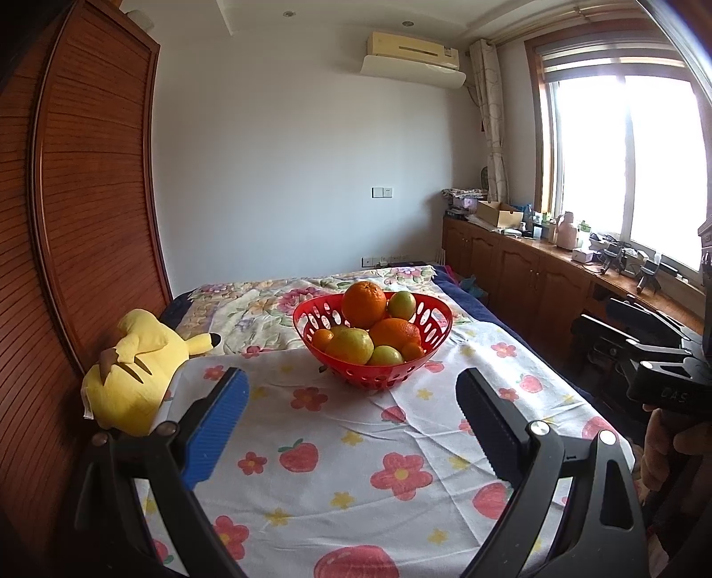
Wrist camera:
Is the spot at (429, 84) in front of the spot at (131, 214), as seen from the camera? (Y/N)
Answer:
N
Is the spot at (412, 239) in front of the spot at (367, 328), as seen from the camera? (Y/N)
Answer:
N
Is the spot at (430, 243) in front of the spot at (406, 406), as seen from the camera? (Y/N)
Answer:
N
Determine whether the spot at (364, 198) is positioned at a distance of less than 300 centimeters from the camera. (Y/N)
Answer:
Y
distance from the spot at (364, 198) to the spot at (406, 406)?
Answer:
196 centimeters
